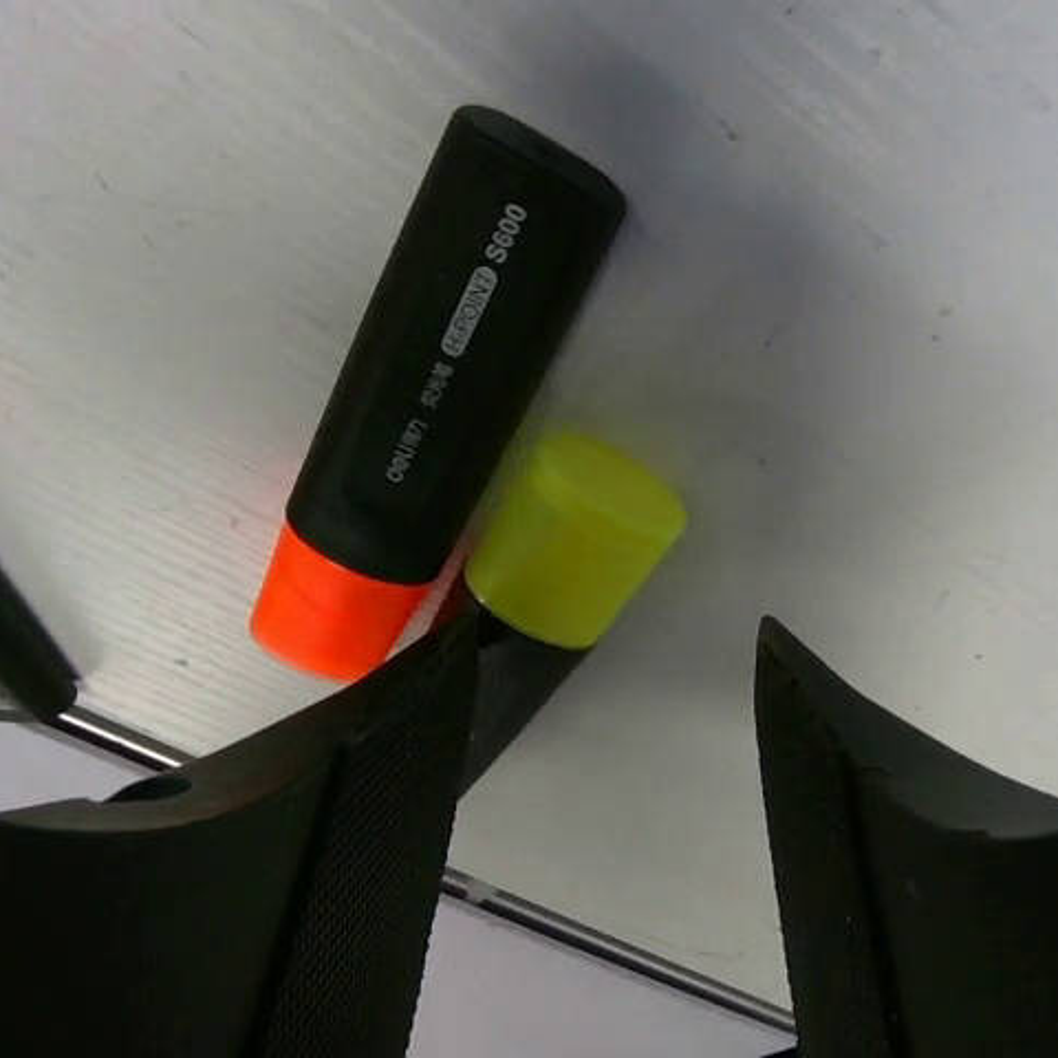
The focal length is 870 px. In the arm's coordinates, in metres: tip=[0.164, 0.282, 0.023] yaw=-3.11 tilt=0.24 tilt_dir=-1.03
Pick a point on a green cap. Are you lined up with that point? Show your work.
Green cap: pixel (585, 523)
Spot straight below the gripper: (615, 631)
Gap right in the image ≈ -0.003 m
Gap up in the image ≈ 0.025 m
Image right, in the arm's axes = (cos(yaw), sin(yaw)) = (cos(-3.11), sin(-3.11)) = (-1.000, -0.032)
Image up, in the arm's axes = (-sin(yaw), cos(yaw)) = (0.032, -1.000)
Move = gap right · image right + gap up · image up = -0.003 · (-1.000, -0.032) + 0.025 · (0.032, -1.000) = (0.004, -0.025) m
New position = tip + move = (0.164, 0.282) + (0.004, -0.025) = (0.168, 0.257) m
Length of the move = √(0.004² + (-0.025)²) = 0.025 m
Lined up (within 0.02 m)? 0.025 ≥ 0.02, so no
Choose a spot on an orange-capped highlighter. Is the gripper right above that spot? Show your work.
Orange-capped highlighter: pixel (510, 225)
Spot straight below the gripper: (615, 631)
Gap right in the image ≈ -0.012 m
Gap up in the image ≈ 0.070 m
Image right, in the arm's axes = (cos(yaw), sin(yaw)) = (cos(-3.11), sin(-3.11)) = (-1.000, -0.032)
Image up, in the arm's axes = (-sin(yaw), cos(yaw)) = (0.032, -1.000)
Move = gap right · image right + gap up · image up = -0.012 · (-1.000, -0.032) + 0.070 · (0.032, -1.000) = (0.014, -0.070) m
New position = tip + move = (0.164, 0.282) + (0.014, -0.070) = (0.178, 0.212) m
Length of the move = √(0.014² + (-0.070)²) = 0.071 m
Lined up (within 0.02 m)? 0.071 ≥ 0.02, so no
